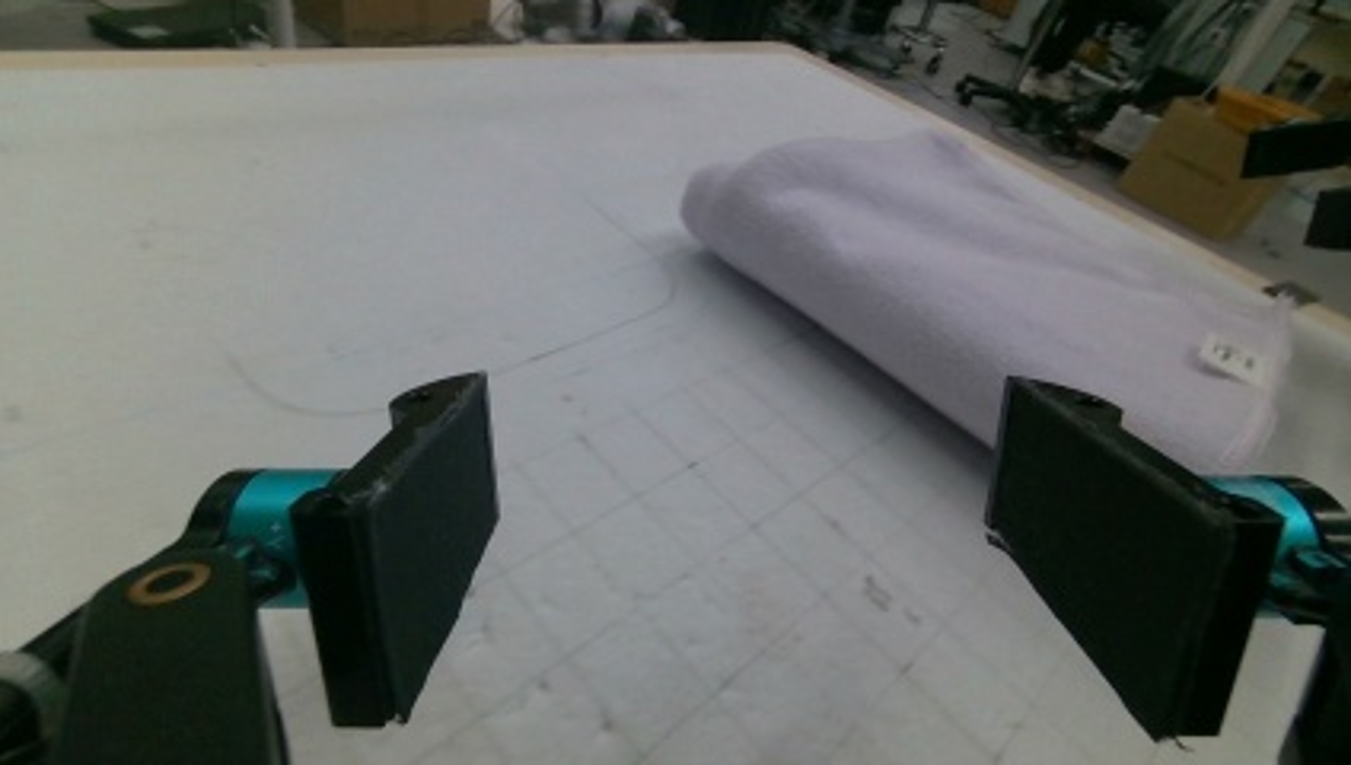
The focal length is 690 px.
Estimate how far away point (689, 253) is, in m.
0.28
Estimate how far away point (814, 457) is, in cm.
20.2
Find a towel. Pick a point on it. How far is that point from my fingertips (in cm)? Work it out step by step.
Where the fingertips would meet: at (734, 428), depth ~ 11.4 cm
Towel: at (884, 231), depth ~ 24.0 cm
Forward = object depth - fingertip depth = 24.0 - 11.4 = 12.6 cm
Right of the fingertips ~ 6.3 cm
Down from the fingertips ~ -6.0 cm
Distance = sqrt(forward**2 + right**2 + down**2) = sqrt(12.6**2 + 6.3**2 + (-6.0)**2) = 15.3 cm
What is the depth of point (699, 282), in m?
0.26
